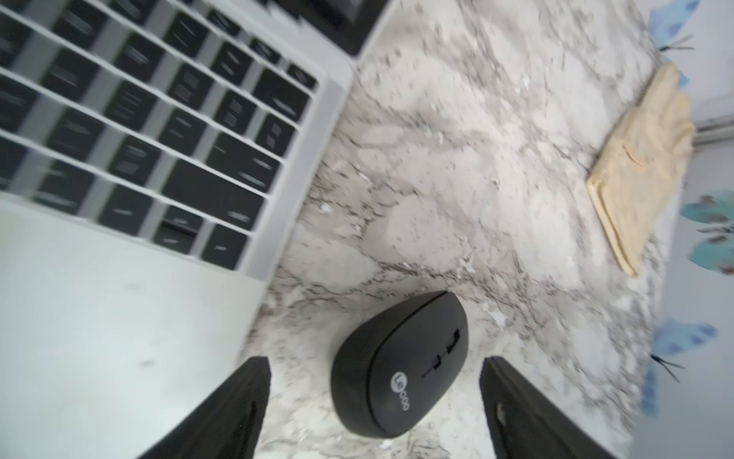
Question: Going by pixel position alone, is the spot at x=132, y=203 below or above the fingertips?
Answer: Above

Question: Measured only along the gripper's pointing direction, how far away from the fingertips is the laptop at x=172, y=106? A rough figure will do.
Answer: 6 centimeters

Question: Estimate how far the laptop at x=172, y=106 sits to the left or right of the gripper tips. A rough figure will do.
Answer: 9 centimeters left

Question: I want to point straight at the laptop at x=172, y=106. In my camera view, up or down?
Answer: Up

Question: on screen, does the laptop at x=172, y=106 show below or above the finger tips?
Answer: Above

